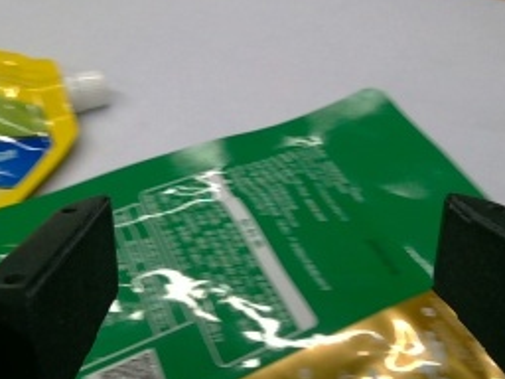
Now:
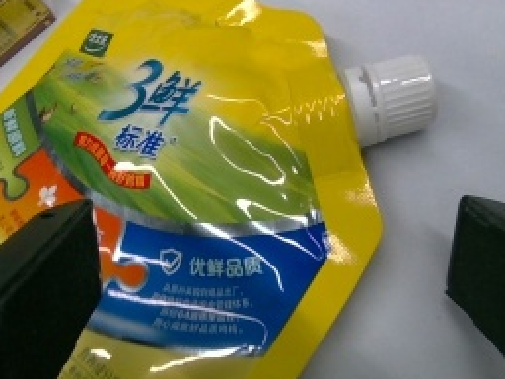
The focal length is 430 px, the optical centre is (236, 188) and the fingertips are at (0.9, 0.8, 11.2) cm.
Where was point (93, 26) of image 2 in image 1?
out of view
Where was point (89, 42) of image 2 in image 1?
out of view
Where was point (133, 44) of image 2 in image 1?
out of view
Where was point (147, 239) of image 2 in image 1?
out of view
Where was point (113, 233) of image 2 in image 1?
out of view
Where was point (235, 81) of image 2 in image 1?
[7, 80]
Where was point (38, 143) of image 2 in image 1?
out of view
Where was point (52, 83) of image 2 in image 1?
out of view
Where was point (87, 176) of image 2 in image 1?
out of view
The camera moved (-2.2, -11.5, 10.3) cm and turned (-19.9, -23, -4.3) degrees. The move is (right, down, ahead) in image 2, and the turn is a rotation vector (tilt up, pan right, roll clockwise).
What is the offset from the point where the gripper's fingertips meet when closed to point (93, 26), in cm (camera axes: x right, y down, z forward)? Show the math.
Same point in image 1: out of view, so can't triangulate
Depth by eye ≈ 16.1 cm
Right of the camera = (x - centre x) * depth / focal length = (93 - 236) * 16.1 / 430 = -5.4 cm
Down from the camera = (y - centre y) * depth / focal length = (26 - 188) * 16.1 / 430 = -6.1 cm
From the fingertips = (right, down, depth) - fingertips = (-5.4, -6.1, 16.1) - (0.9, 0.8, 11.2) = (-6.3, -6.9, 4.9) cm
If I closed now, would that point be between the fingertips? no
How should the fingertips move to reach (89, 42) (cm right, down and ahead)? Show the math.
Same point in image 1: out of view, so can't triangulate
Depth by eye ≈ 15.6 cm
Right of the camera = (x - centre x) * depth / focal length = (89 - 236) * 15.6 / 430 = -5.3 cm
Down from the camera = (y - centre y) * depth / focal length = (42 - 188) * 15.6 / 430 = -5.3 cm
From the fingertips = (right, down, depth) - fingertips = (-5.3, -5.3, 15.6) - (0.9, 0.8, 11.2) = (-6.2, -6.1, 4.4) cm
If I closed now, would that point be between the fingertips? no
